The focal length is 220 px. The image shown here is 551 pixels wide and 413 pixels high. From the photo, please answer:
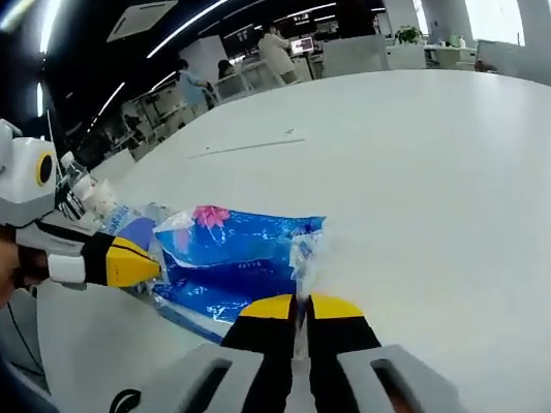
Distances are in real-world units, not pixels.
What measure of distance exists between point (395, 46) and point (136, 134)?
5.61m

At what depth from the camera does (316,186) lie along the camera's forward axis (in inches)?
8.56

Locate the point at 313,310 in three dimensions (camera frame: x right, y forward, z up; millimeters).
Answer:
(17, 92, -49)

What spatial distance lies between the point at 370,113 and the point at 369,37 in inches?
46.44

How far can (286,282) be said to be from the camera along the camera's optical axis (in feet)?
0.39

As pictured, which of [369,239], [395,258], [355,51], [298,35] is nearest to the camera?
[395,258]

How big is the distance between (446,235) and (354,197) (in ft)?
0.29

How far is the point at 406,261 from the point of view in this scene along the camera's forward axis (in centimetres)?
12.1

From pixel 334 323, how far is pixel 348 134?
26.6cm

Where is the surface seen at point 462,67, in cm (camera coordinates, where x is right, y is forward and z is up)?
(211.9, 140.4, 160.4)

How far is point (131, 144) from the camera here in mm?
4288

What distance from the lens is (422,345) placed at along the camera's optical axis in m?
0.08

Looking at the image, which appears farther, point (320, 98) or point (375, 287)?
point (320, 98)

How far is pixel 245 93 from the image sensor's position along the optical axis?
2724mm

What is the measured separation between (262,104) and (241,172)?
455 millimetres

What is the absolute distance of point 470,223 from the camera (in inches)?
4.49

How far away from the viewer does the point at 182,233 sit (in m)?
0.17

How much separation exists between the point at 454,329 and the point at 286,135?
345 millimetres

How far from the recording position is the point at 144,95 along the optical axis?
13.941 feet

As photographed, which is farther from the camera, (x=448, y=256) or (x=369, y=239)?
(x=369, y=239)

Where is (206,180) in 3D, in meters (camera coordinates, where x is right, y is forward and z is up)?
(-0.108, 0.326, 0.040)

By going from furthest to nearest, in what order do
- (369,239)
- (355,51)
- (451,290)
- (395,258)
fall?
(355,51)
(369,239)
(395,258)
(451,290)

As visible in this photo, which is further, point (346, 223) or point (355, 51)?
point (355, 51)
